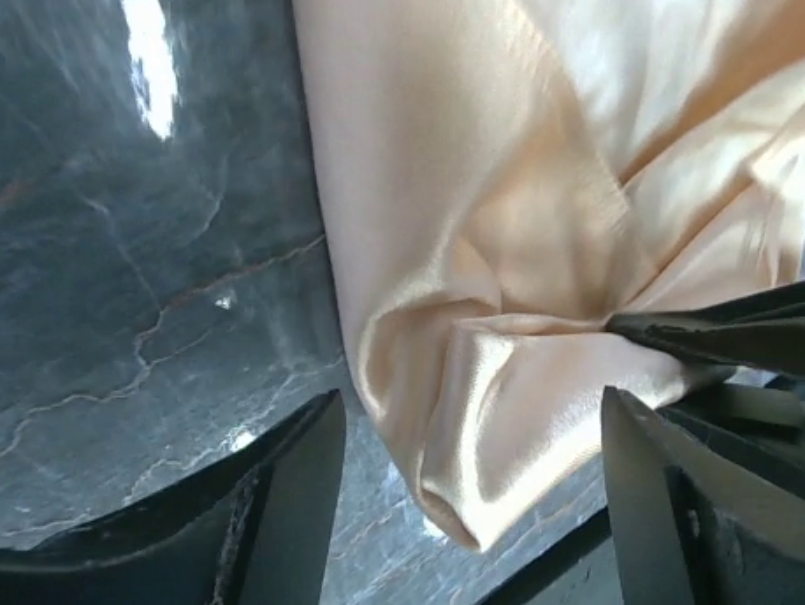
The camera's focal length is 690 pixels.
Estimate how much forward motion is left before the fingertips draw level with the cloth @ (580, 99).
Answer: 8.6 centimeters
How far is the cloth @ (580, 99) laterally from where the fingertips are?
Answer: Right by 3.0 centimeters
